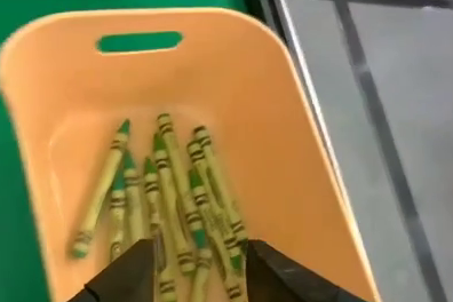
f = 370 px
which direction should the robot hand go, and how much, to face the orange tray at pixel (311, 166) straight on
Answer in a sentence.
Shift it 6.1 cm to the right and 0.3 cm up.
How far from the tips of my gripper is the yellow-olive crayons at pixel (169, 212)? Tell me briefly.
About 12.0 cm straight-line.
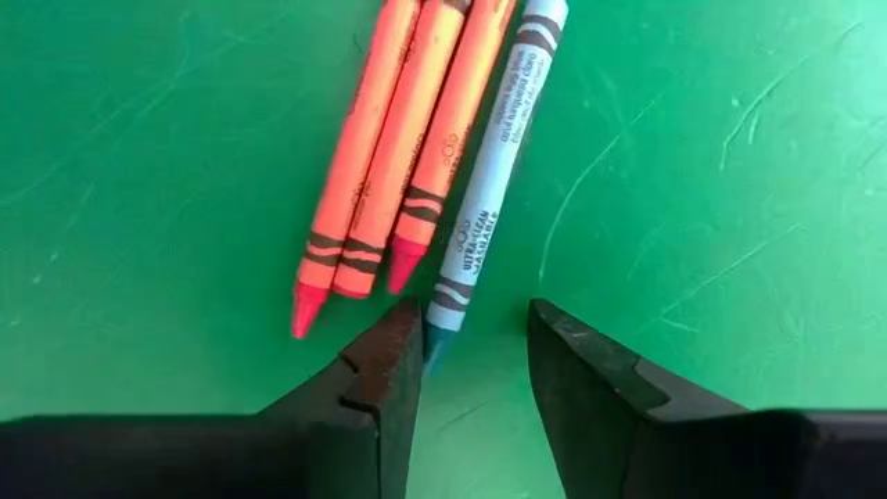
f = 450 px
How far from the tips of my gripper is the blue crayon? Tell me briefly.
About 3.4 cm straight-line.
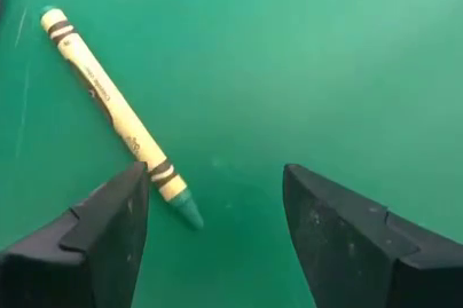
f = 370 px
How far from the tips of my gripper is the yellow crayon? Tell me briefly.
About 4.3 cm straight-line.
